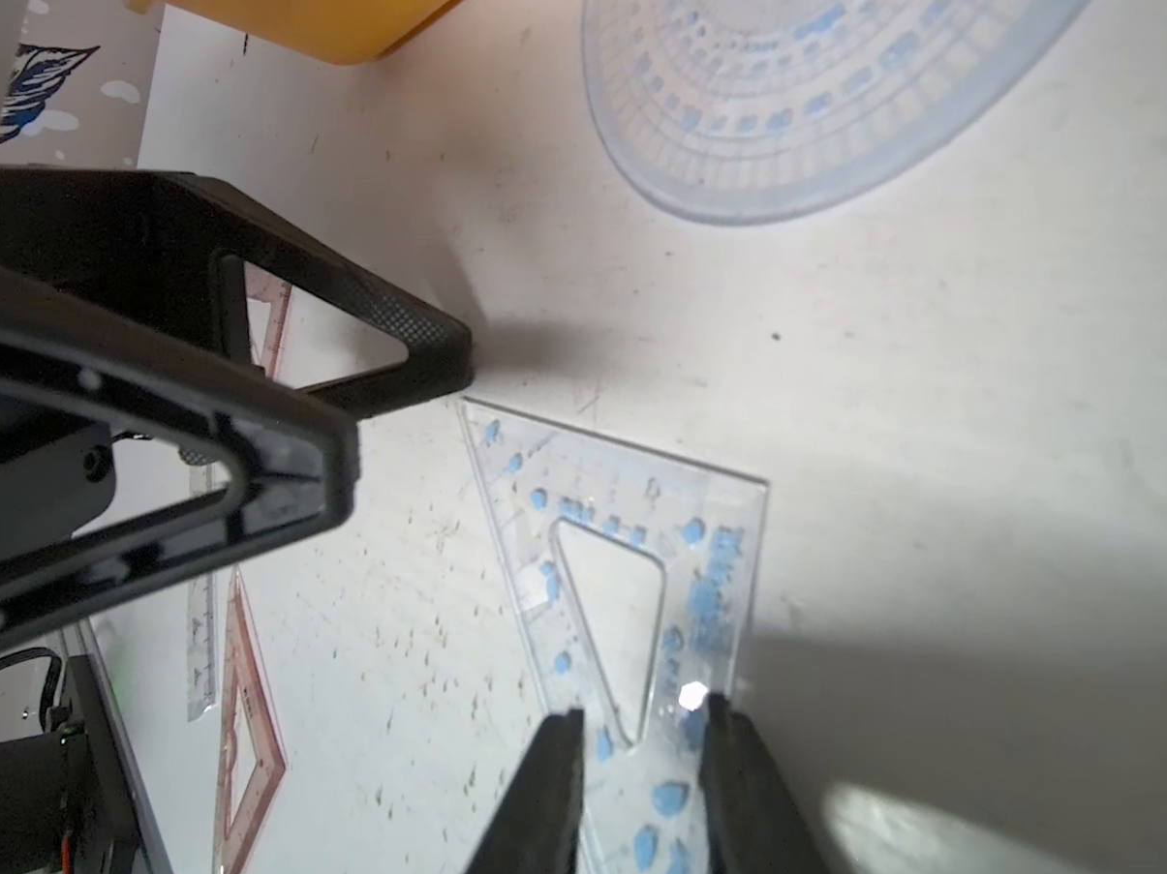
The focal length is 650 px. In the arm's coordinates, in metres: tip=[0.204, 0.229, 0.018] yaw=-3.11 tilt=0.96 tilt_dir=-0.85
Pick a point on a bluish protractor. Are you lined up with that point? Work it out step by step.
Bluish protractor: at (791, 54)
Going straight down, the gripper lands at: (688, 728)
Offset right in the image: about 0.026 m
Offset up in the image: about 0.099 m
Image right, in the arm's axes = (cos(yaw), sin(yaw)) = (cos(-3.11), sin(-3.11)) = (-1.000, -0.032)
Image up, in the arm's axes = (-sin(yaw), cos(yaw)) = (0.032, -1.000)
Move = offset right * image right + offset up * image up = 0.026 * (-1.000, -0.032) + 0.099 * (0.032, -1.000) = (-0.023, -0.100) m
Target = tip + move = (0.204, 0.229) + (-0.023, -0.100) = (0.181, 0.129) m
Distance to move = sqrt((-0.023)^2 + (-0.100)^2) = 0.103 m
Lined up (within 0.02 m)? 0.103 >= 0.02, so no
